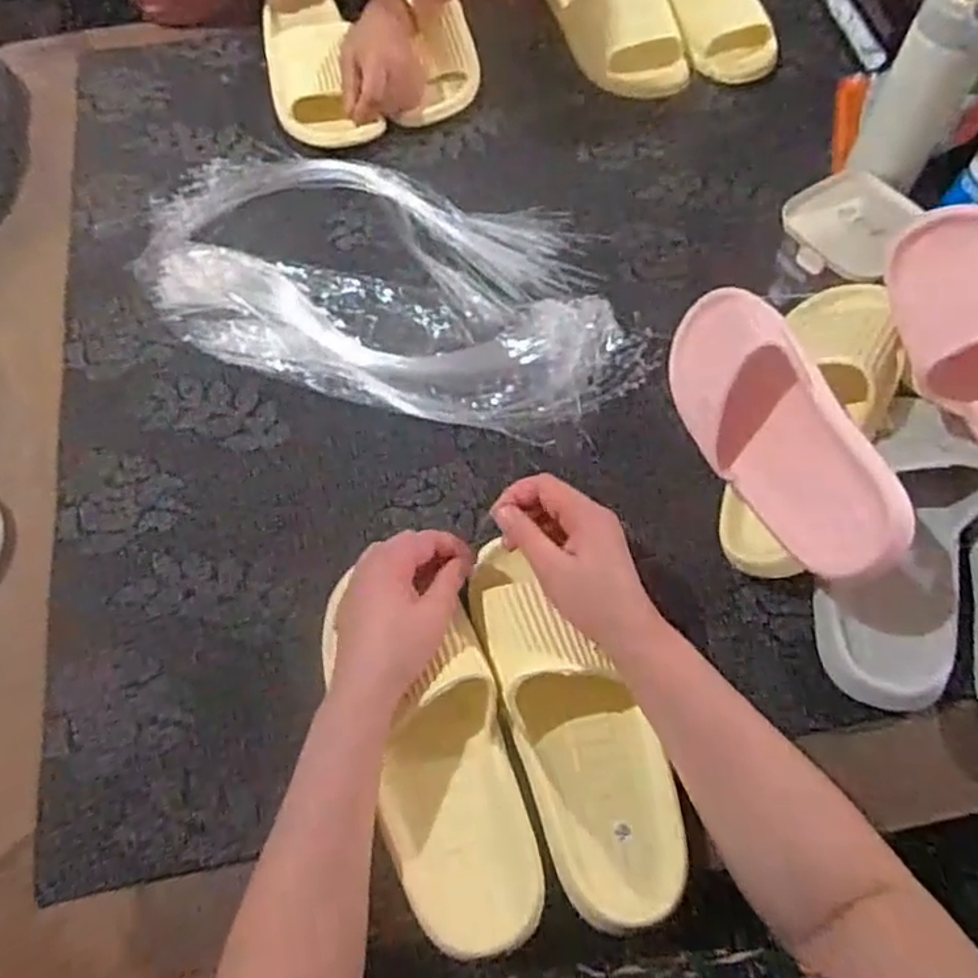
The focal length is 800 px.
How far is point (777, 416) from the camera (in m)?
0.541
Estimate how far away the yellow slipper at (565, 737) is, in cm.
53.5
